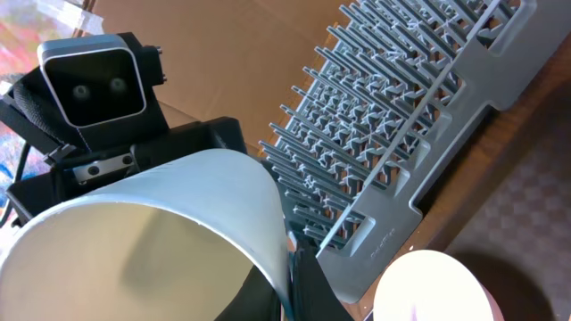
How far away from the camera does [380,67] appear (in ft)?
1.65

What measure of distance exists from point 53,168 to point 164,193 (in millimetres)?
148

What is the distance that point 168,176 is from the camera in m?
0.08

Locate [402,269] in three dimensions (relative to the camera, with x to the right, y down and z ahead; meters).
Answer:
(0.127, 0.117, 0.304)

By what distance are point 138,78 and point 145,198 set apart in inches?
5.26

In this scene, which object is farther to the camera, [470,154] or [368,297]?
[368,297]

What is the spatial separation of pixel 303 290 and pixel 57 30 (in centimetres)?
92.1

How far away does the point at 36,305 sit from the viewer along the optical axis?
8.1cm

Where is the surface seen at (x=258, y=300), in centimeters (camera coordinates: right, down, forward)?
(-0.5, 3.1, 6.3)

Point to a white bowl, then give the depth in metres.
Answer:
(428,284), 0.285 metres

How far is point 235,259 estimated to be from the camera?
128 mm

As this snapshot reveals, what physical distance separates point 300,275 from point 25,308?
0.08 meters

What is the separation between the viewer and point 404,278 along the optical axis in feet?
1.00

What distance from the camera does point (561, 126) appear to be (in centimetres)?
27.6

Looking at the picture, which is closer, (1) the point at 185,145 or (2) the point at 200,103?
(1) the point at 185,145

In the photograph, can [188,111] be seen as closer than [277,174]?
No

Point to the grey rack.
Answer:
(411, 116)

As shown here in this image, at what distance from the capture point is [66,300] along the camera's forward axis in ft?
0.29

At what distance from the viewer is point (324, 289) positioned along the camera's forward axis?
2.60 inches
